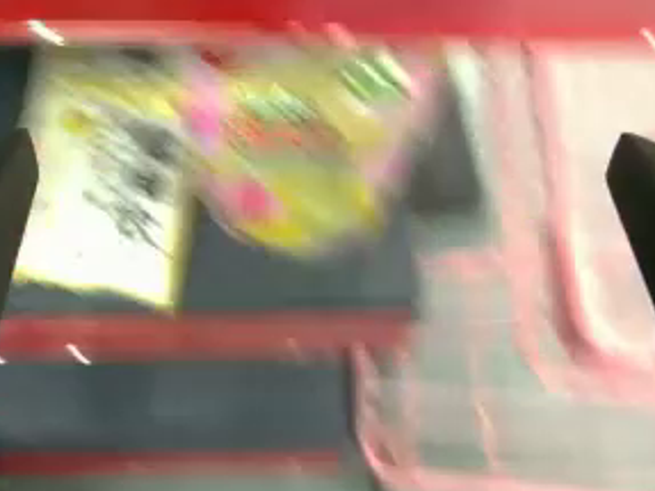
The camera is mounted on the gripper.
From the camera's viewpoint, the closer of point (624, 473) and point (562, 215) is point (562, 215).
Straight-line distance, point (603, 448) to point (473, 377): 8.2 in.
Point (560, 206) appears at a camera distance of 16.5 in.
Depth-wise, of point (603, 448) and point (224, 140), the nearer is point (224, 140).
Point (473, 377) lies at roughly 44.9 in from the camera.
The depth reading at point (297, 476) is 42.2 in.
